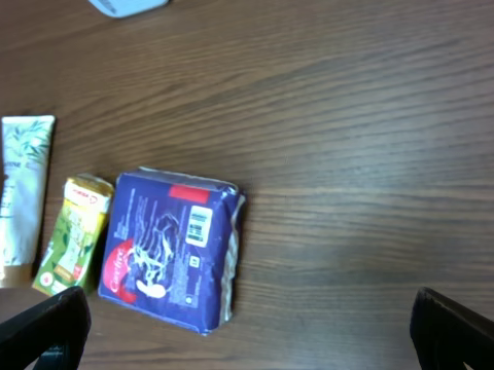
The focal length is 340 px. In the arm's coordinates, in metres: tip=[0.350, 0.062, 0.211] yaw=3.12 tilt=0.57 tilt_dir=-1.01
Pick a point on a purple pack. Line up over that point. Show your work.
Purple pack: pixel (174, 252)
Spot straight below the gripper: (330, 232)
Error right in the picture ≈ -0.126 m
Error up in the picture ≈ -0.018 m
Picture right, in the arm's axes = (cos(yaw), sin(yaw)) = (cos(3.12), sin(3.12)) = (-1.000, 0.022)
Picture up, in the arm's axes = (-sin(yaw), cos(yaw)) = (-0.022, -1.000)
Move = error right × picture right + error up × picture up = -0.126 × (-1.000, 0.022) + (-0.018) × (-0.022, -1.000) = (0.126, 0.015) m
Target = tip + move = (0.350, 0.062) + (0.126, 0.015) = (0.476, 0.077) m
Distance to move = √(0.126² + 0.015²) = 0.127 m
Already lined up (within 0.02 m)? 0.127 ≥ 0.02, so no
